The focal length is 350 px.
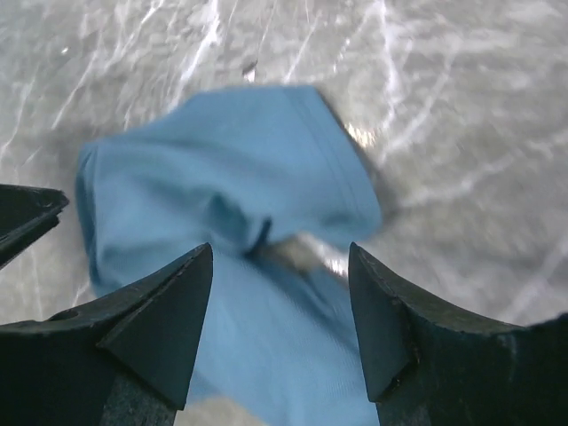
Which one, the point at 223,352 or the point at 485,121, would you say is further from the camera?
the point at 223,352

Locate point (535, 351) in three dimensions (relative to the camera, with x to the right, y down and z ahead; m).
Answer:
(0.028, 0.016, 0.039)

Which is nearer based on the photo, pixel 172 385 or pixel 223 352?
pixel 172 385

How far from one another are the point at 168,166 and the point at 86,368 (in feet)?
0.567

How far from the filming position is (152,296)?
90 millimetres

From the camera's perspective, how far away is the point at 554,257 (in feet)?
0.606

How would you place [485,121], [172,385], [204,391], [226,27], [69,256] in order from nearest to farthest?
1. [172,385]
2. [485,121]
3. [226,27]
4. [204,391]
5. [69,256]

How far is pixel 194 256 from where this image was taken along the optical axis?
12.7 centimetres

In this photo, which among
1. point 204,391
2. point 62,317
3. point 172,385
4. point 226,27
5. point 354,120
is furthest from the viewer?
point 204,391

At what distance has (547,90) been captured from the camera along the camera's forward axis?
17.7cm

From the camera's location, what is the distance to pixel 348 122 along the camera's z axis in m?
0.214

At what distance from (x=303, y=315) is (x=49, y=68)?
299 millimetres

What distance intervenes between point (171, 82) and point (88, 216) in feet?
0.403

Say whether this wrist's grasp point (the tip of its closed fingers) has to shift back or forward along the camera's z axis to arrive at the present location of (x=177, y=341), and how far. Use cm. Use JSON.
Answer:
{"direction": "back", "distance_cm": 4.4}

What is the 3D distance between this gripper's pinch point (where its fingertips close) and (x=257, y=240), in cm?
7.4

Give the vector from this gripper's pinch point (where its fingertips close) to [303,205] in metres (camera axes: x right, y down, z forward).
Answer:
(0.013, -0.022, 0.055)

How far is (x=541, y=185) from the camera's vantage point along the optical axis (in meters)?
0.183

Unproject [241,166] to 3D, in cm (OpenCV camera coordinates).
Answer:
(-3.0, -2.7, 21.3)

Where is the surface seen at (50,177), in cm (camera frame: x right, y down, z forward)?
(-21.9, -3.0, 31.3)

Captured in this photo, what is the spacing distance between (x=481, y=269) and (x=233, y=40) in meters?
0.213

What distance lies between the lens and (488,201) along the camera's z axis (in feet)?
0.632

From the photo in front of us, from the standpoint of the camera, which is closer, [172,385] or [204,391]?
[172,385]

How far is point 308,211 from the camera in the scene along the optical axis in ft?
0.670

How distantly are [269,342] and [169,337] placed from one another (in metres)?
0.122

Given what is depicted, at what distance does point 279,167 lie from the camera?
0.695 ft

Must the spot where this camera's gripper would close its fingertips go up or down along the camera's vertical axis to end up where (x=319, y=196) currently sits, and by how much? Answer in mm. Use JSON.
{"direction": "up", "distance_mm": 27}

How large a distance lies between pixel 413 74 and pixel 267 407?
0.225 meters
